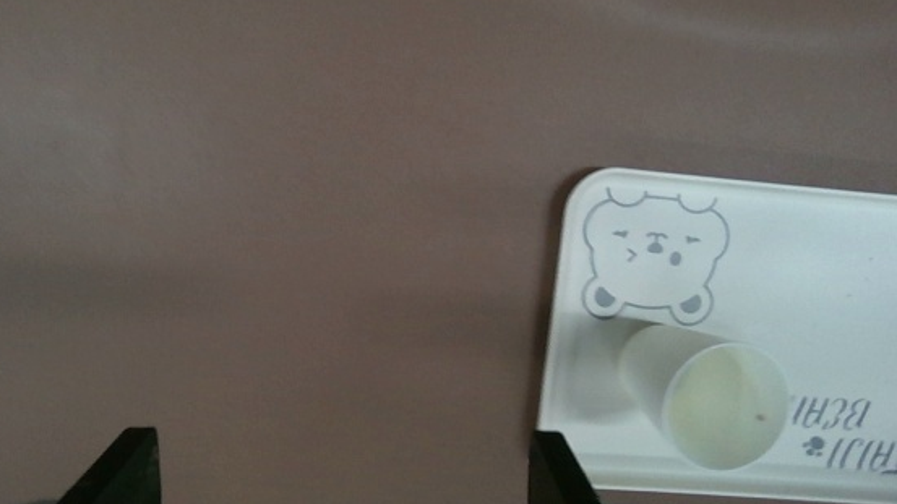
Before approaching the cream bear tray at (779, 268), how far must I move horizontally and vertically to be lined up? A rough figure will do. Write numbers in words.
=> Right eleven inches, up zero inches
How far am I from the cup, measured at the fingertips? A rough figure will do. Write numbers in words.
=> Eleven inches
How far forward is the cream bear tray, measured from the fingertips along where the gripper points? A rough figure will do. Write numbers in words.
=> Eleven inches
